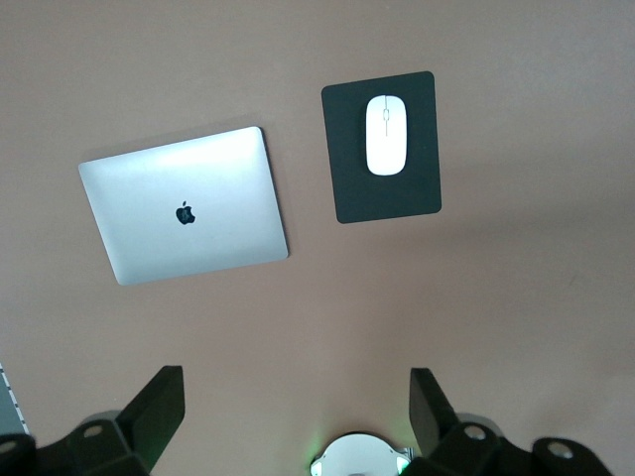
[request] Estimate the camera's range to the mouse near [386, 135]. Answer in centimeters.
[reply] 55.5 centimeters
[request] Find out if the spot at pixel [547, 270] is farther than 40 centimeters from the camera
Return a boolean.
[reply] true
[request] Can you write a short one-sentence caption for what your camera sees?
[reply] A closed silver laptop lies beside a white mouse on a dark mouse pad, with black gripper fingers at the bottom edge.
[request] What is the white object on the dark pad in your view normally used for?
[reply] Moving a computer's cursor and clicking
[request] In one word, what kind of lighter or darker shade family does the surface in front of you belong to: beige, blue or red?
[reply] Beige
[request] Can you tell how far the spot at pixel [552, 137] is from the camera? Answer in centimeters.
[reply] 56.5 centimeters
